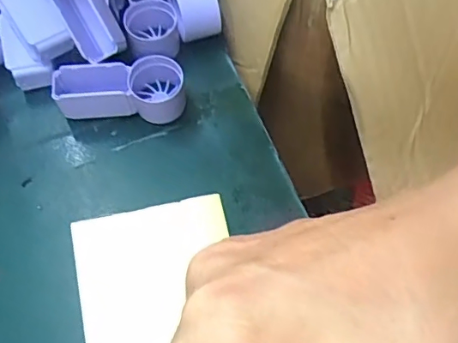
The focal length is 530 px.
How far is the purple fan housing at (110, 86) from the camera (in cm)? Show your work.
Opposite edges: (51, 90), (185, 90)
Actual size: about 9.8 cm
Size in the image = 185 - 51 = 134 px
Depth = focal length * actual size / size in the image = 530 * 9.8 / 134 = 38.8 cm
